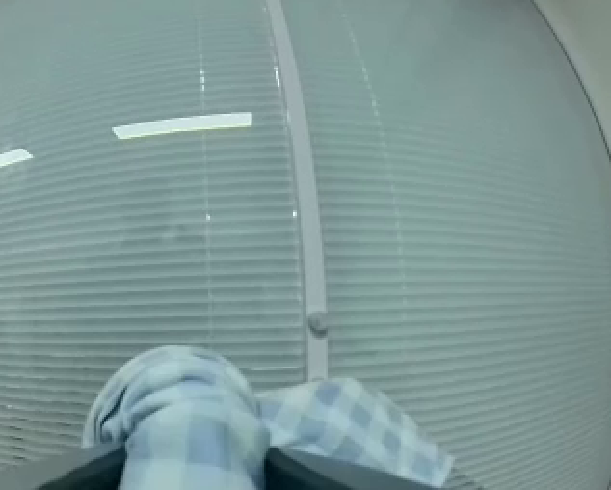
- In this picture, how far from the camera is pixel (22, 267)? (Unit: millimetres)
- 376 millimetres
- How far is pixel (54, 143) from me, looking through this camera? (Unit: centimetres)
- 44.4 centimetres
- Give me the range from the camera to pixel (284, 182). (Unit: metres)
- 0.528 metres
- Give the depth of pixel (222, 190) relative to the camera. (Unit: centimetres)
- 50.2 centimetres
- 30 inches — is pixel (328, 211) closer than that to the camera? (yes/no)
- Yes
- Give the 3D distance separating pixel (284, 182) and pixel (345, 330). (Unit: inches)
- 10.8 inches
